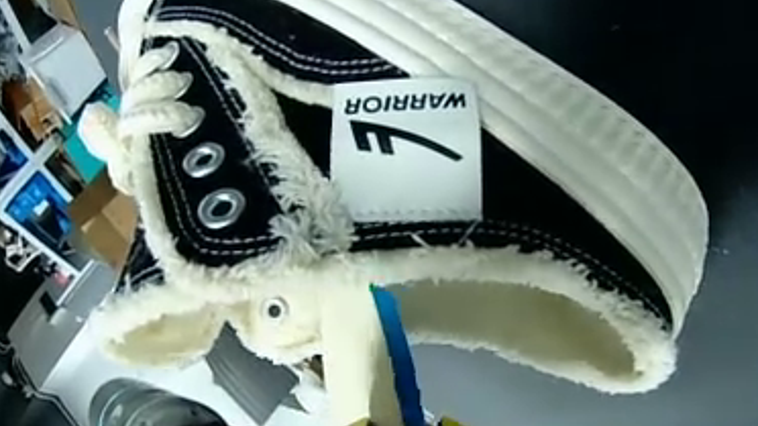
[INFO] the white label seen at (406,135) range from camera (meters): 0.09
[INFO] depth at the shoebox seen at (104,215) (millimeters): 1584
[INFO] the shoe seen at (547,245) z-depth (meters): 0.09
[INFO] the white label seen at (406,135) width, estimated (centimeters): 3
